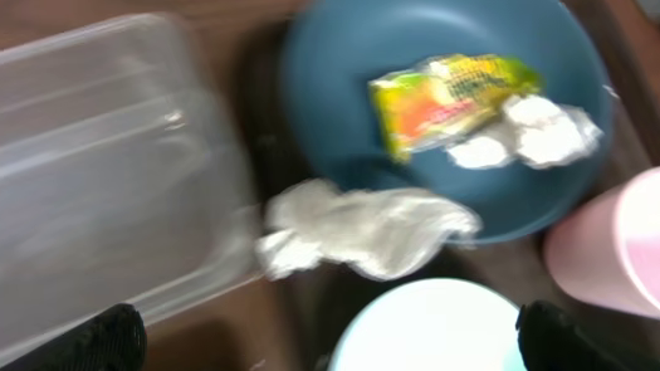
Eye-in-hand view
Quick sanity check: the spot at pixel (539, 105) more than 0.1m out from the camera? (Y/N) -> Y
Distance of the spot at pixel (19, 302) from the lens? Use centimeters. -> 24.9cm, roughly.
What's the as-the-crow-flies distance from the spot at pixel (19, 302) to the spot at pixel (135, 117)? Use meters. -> I'd say 0.135m.
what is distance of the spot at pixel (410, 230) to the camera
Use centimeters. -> 20.8cm, roughly.
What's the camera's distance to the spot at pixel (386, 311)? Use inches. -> That's 8.8in.
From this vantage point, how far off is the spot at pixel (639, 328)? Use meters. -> 0.267m or so.
